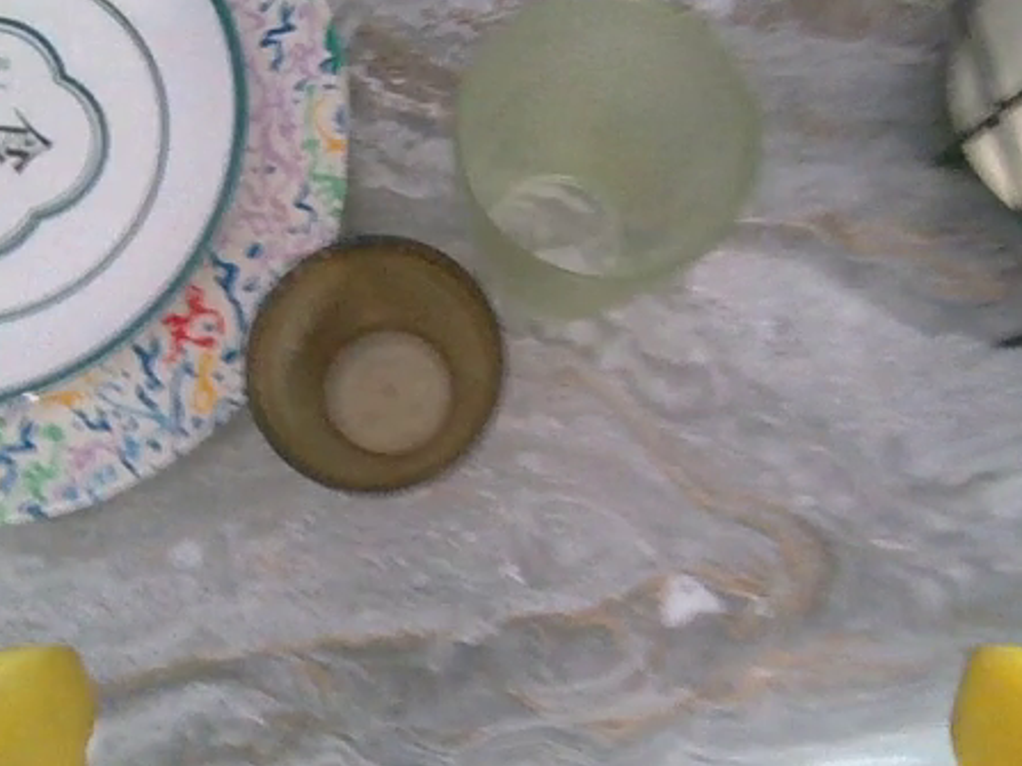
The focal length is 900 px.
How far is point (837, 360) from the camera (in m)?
0.34
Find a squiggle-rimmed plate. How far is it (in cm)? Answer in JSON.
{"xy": [257, 218], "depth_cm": 31.9}
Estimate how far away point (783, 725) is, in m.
0.32
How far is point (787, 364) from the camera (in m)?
0.34
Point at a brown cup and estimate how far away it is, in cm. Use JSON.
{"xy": [376, 366], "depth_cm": 32.7}
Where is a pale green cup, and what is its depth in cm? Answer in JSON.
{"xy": [607, 149], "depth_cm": 22.8}
